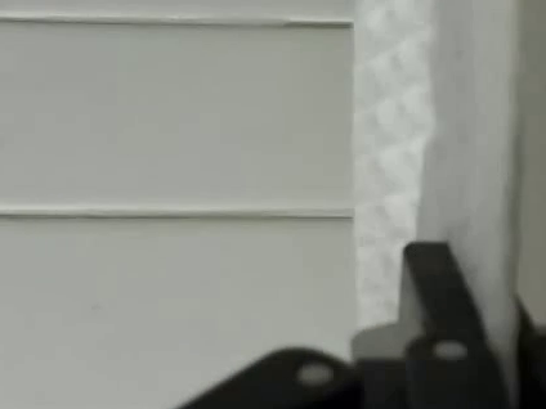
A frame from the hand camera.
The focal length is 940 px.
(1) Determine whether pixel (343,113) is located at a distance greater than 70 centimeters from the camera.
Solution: No.
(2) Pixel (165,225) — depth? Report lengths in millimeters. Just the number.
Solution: 325
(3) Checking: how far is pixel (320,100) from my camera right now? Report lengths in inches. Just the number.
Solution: 13.3
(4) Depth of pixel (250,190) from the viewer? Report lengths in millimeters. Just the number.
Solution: 329
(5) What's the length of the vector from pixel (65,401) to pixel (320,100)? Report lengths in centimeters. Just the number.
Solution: 13.6
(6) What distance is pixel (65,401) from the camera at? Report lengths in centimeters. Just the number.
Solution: 31.0
